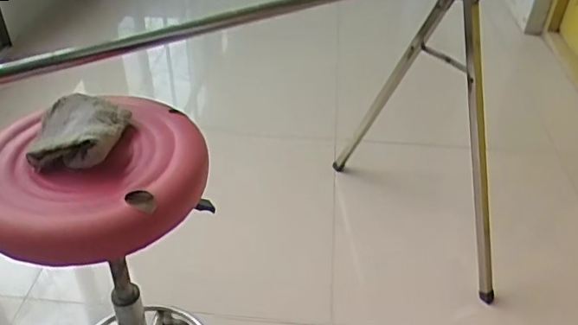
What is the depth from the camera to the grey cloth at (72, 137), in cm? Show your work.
Opposite edges: (27, 161), (131, 112)
Actual size parallel to the image plane ≈ 15.3 cm
Size in the image = √((131 − 27)² + (161 − 112)²) = 115 px
Focal length ≈ 540 px
Distance = focal length × actual size ÷ size in the image = 540 × 15.3 ÷ 115 = 71.8 cm
